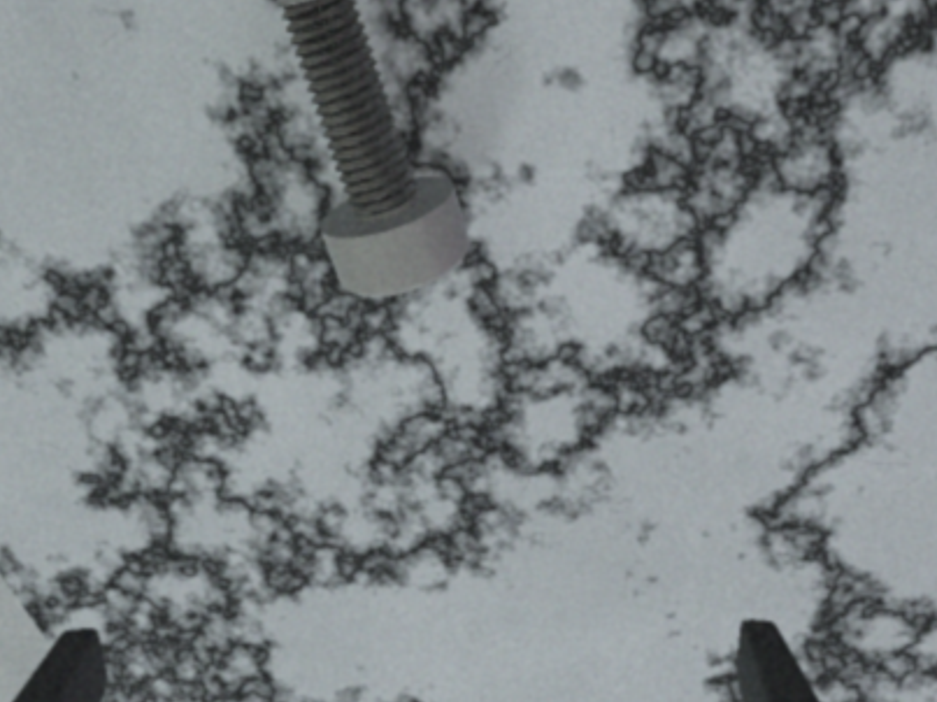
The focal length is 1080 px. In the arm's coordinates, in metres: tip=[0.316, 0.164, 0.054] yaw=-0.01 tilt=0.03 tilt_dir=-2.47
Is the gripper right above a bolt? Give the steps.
Bolt: pixel (389, 208)
Going straight down, the gripper lands at: (459, 247)
Offset right in the image ≈ -0.014 m
Offset up in the image ≈ 0.019 m
Image right, in the arm's axes = (cos(yaw), sin(yaw)) = (cos(-0.01), sin(-0.01)) = (1.000, -0.010)
Image up, in the arm's axes = (-sin(yaw), cos(yaw)) = (0.010, 1.000)
Move = offset right × image right + offset up × image up = -0.014 × (1.000, -0.010) + 0.019 × (0.010, 1.000) = (-0.014, 0.019) m
Target = tip + move = (0.316, 0.164) + (-0.014, 0.019) = (0.302, 0.183) m
Length of the move = √((-0.014)² + 0.019²) = 0.024 m
Lined up (within 0.02 m)? 0.024 ≥ 0.02, so no
